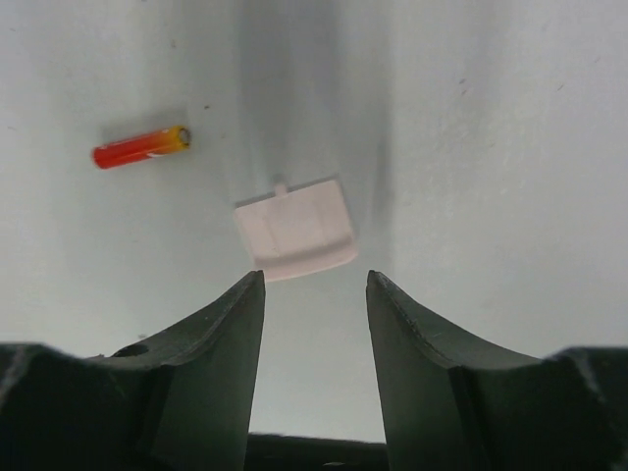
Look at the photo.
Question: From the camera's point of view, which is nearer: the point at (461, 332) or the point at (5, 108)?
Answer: point at (461, 332)

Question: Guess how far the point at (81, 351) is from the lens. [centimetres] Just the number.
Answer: 21.6

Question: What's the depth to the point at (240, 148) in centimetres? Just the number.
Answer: 16.3

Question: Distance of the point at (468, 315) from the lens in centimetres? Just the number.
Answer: 17.3

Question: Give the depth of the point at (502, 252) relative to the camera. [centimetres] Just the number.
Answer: 16.1

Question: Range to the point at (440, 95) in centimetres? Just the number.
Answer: 14.4

